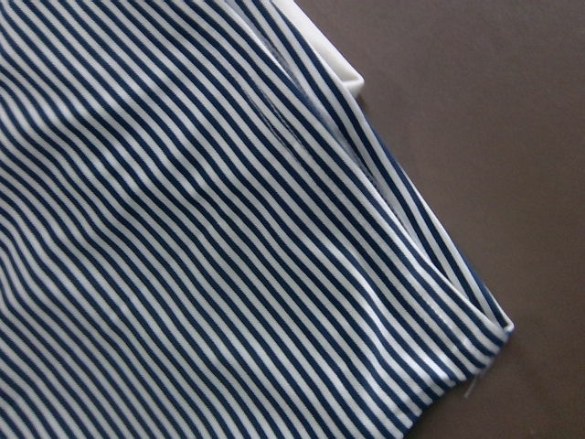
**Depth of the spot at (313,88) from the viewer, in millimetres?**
197 mm

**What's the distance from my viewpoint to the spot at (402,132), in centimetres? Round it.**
19 cm

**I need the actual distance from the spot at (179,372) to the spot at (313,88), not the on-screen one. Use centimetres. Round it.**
15 cm

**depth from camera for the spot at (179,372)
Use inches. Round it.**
8 in

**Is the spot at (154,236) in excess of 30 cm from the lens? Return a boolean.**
false

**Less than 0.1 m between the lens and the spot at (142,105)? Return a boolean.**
false

